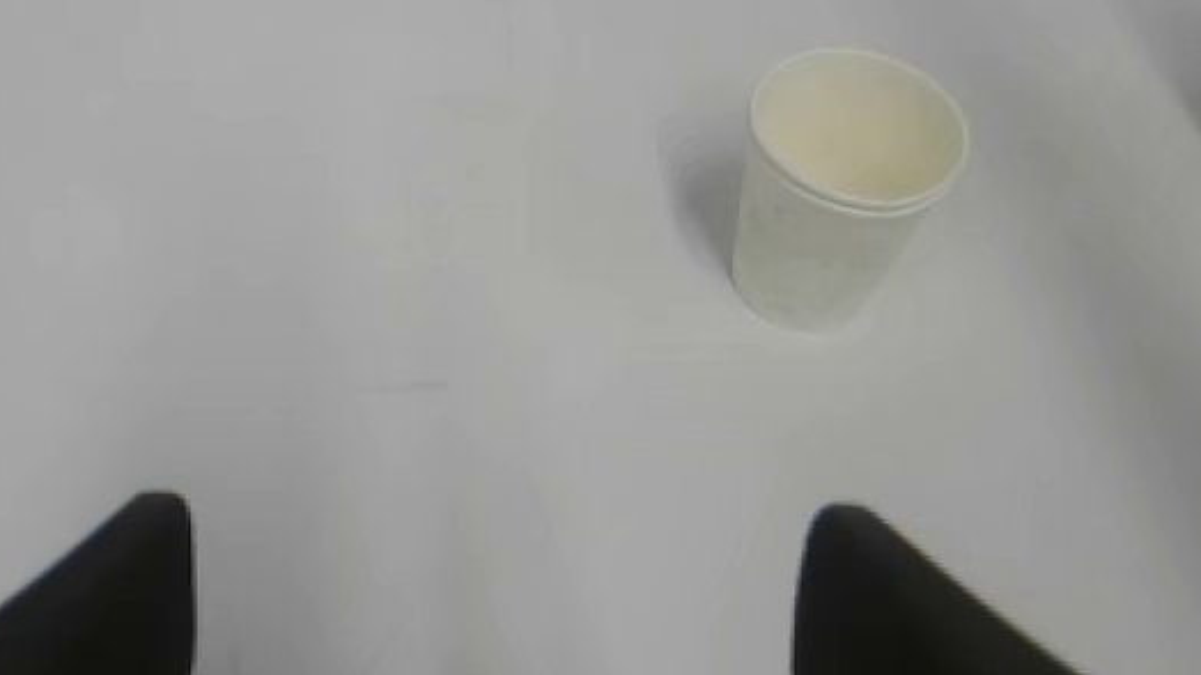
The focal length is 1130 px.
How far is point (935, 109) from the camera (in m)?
0.366
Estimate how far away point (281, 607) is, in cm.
34.8
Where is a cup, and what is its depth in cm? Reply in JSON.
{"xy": [859, 141], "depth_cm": 38.9}
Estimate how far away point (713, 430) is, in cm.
38.4
